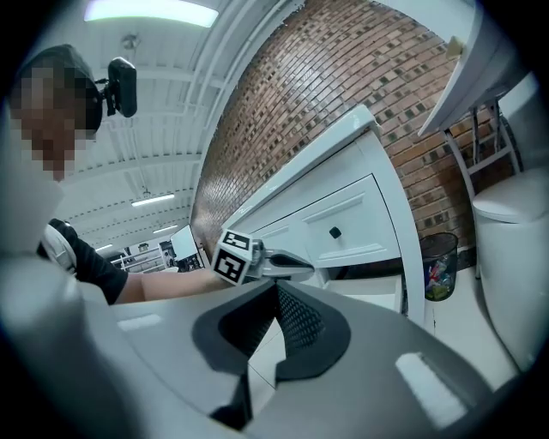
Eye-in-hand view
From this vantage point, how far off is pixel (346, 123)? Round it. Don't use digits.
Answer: nine inches
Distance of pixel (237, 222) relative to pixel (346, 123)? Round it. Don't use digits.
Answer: twenty-eight inches
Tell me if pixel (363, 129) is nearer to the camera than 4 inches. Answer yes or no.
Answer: no
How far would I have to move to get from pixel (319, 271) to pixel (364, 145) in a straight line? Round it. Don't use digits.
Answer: seventeen inches
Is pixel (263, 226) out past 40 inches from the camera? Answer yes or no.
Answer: no
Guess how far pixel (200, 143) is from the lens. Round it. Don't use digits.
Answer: ninety inches
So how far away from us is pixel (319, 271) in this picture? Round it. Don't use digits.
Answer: eighteen inches
